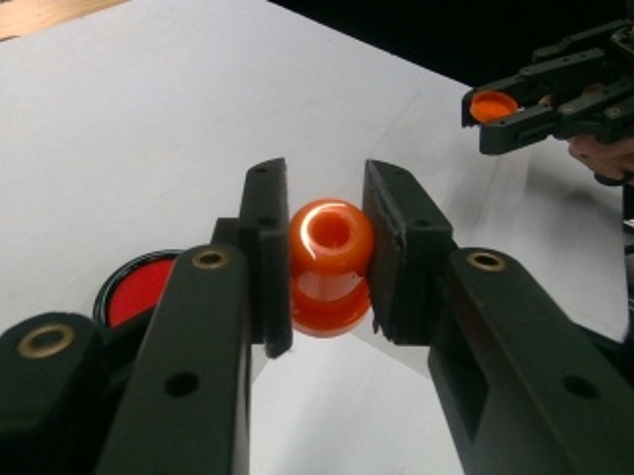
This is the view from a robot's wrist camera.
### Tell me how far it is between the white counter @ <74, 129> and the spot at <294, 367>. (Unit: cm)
21.8 centimeters.

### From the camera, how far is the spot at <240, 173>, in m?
0.288 meters.

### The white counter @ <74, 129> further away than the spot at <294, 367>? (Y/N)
Y.

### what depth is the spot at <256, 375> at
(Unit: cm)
19.3 centimeters.

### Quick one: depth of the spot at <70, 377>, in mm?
50 millimeters.

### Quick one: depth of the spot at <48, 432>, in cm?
4.5 centimeters.

